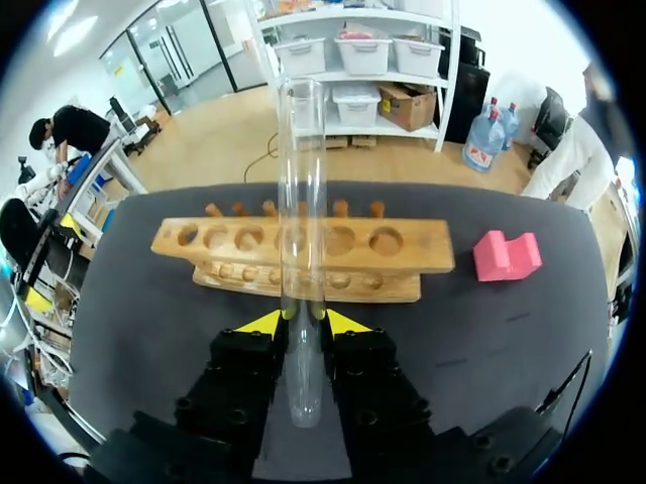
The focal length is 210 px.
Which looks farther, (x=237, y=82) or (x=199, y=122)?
(x=237, y=82)

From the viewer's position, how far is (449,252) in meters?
0.113

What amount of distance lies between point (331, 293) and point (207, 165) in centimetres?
191.2

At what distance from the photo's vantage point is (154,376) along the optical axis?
0.165m

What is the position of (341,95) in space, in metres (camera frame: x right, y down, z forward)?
(0.203, -0.914, 1.167)

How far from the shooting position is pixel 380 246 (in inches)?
4.95

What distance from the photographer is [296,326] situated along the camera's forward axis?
9.3 cm

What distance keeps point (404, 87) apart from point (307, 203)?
1551 mm

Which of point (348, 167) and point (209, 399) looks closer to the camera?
point (209, 399)

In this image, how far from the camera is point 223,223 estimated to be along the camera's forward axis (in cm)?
15.4

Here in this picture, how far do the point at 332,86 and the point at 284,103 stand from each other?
154.7cm

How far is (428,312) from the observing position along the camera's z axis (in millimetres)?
172

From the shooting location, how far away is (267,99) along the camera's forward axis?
2.233 m

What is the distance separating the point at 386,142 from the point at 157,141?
3.084m

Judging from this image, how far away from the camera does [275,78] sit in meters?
1.033

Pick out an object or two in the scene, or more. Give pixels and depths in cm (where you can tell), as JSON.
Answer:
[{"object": "clear test tube", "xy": [303, 152]}, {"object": "wooden rack", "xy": [404, 246], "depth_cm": 12.1}]

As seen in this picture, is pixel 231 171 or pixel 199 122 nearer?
pixel 231 171

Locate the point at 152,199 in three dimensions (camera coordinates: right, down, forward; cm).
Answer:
(-30.7, -7.0, 33.0)
